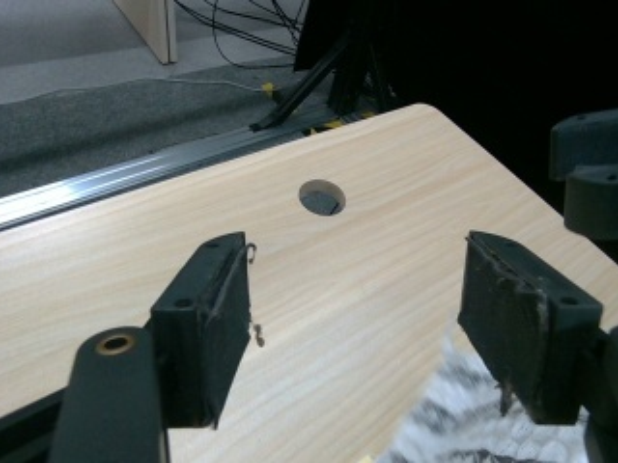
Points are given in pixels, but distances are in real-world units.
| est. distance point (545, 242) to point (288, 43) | 1608 millimeters |
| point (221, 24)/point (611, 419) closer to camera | Point (611, 419) |
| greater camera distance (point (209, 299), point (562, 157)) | Point (562, 157) |
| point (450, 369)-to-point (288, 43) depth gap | 1452 millimeters |
